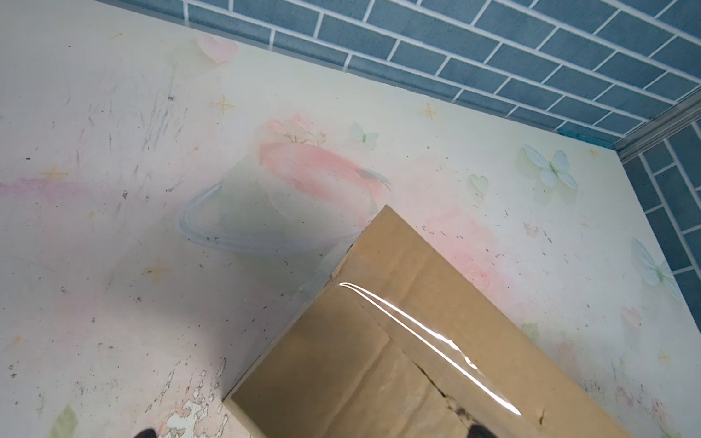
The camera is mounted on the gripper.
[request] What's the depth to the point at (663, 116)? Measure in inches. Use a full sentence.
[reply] The point at (663, 116) lies at roughly 28.9 in from the camera.
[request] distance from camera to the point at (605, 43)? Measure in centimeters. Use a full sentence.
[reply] Along the camera's viewing axis, the point at (605, 43) is 58.7 cm out.
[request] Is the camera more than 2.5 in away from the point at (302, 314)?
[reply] Yes.
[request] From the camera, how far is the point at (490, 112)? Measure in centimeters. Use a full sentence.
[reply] From where the picture was taken, the point at (490, 112) is about 68.1 cm away.
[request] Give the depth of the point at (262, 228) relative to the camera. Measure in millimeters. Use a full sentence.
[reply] The estimated depth of the point at (262, 228) from the camera is 339 mm.
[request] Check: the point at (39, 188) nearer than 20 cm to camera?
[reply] No.
